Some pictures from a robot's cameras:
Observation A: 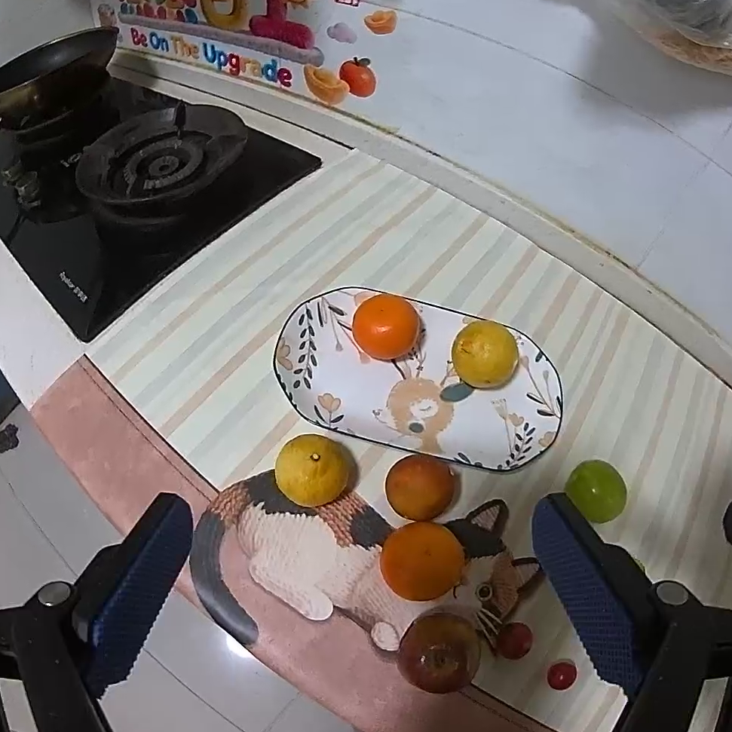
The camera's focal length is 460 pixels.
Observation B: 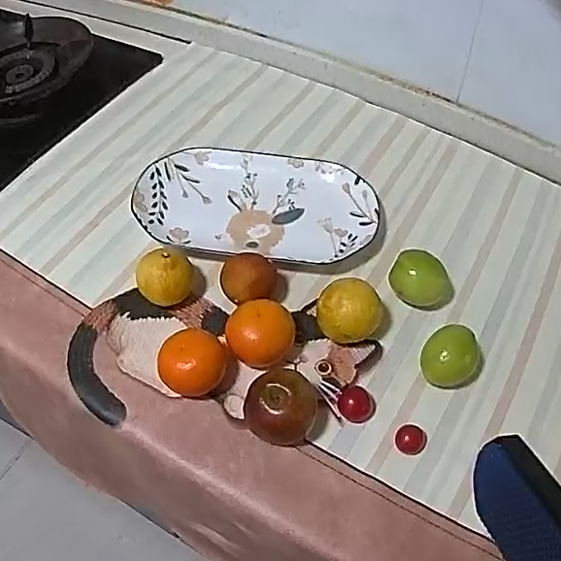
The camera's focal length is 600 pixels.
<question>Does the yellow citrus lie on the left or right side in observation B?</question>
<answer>left</answer>
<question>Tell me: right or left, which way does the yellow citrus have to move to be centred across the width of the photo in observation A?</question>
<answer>left</answer>
